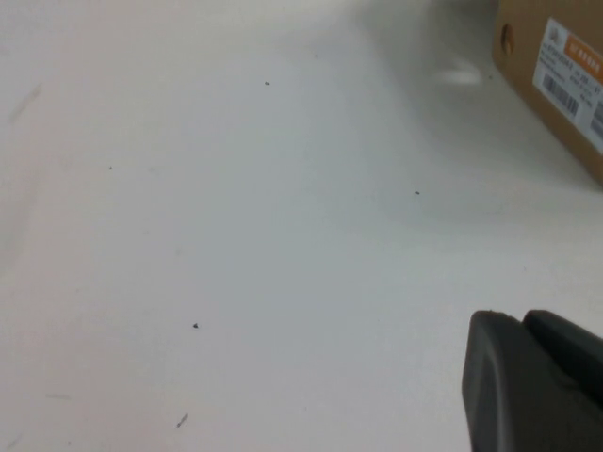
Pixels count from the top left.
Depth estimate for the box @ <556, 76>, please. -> 16.2 in
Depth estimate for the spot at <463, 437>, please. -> 9.4 in
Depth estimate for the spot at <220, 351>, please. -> 10.7 in
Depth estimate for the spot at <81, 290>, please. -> 11.9 in
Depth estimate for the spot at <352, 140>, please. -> 16.3 in
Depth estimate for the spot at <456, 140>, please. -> 16.3 in
